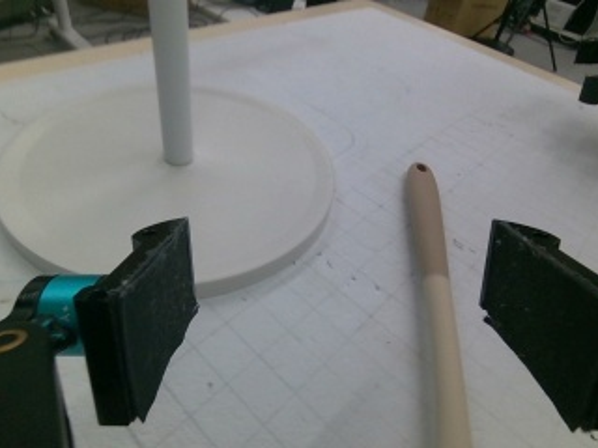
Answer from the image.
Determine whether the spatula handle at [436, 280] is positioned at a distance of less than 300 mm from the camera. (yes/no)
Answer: yes
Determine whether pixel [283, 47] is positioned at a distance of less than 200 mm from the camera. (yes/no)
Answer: no
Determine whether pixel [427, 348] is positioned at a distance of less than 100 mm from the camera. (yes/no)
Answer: no
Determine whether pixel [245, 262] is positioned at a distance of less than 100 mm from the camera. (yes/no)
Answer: no
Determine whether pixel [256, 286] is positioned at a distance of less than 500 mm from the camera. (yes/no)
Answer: yes
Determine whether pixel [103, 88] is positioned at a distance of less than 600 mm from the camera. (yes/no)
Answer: yes
